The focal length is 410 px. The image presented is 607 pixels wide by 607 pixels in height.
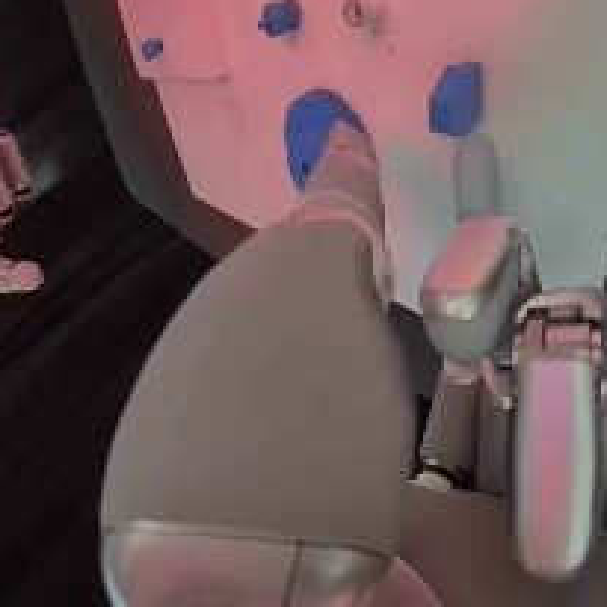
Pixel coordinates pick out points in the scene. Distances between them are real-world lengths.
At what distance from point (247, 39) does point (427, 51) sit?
4.88 inches

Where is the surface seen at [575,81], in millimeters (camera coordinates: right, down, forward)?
(89, -60, 105)

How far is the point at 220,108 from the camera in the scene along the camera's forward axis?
0.931 ft

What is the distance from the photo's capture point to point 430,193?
0.18m

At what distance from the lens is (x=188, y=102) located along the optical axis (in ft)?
1.05

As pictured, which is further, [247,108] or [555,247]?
[247,108]

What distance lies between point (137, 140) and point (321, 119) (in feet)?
1.23

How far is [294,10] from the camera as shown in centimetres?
18.0

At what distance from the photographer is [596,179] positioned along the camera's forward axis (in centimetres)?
11.6

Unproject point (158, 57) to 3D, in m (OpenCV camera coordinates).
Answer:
(-0.122, -0.150, 0.293)

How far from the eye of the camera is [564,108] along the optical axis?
0.11 meters

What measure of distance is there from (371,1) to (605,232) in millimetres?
123

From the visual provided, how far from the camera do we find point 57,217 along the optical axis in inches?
41.30

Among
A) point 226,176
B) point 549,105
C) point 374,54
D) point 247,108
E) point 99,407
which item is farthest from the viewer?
point 99,407

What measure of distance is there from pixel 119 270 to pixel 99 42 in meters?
0.64

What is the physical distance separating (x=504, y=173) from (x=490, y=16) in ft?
0.17

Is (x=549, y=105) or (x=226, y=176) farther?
(x=226, y=176)

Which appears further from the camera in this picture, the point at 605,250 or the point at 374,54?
the point at 374,54

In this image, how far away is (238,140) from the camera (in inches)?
11.33

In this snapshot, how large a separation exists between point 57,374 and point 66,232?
1.360 feet

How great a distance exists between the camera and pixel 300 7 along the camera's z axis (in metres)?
0.18

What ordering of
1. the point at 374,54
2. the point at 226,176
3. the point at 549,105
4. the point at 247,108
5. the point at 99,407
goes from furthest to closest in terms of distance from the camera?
the point at 99,407, the point at 226,176, the point at 247,108, the point at 374,54, the point at 549,105

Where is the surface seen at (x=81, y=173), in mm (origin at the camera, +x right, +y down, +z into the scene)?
(-641, -273, 1055)
